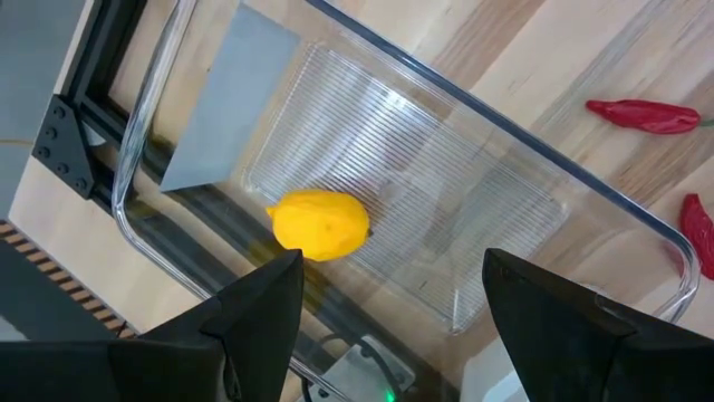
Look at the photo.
The camera is separated from the yellow fruit at x=320, y=219 by 9.0 inches.
The red chili at x=655, y=117 is located 7.6 inches from the end effector's fingertips.
Seen from the wrist camera, the yellow fruit at x=320, y=219 is offset from the fingertips by 1.4 inches to the left.
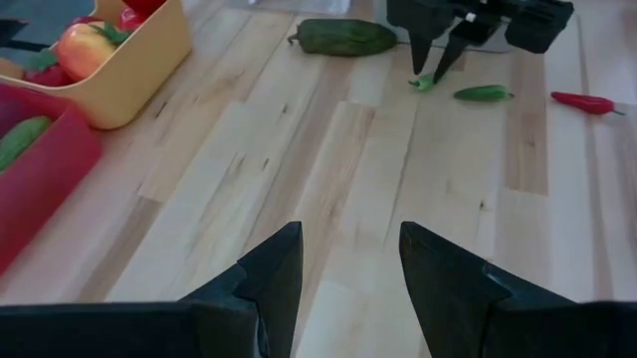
The camera is separated from the small red pepper at x=593, y=104 by 13.0 inches.
Seen from the wrist camera, the small red pepper at x=593, y=104 is offset from the fingertips by 10.6 inches to the right.
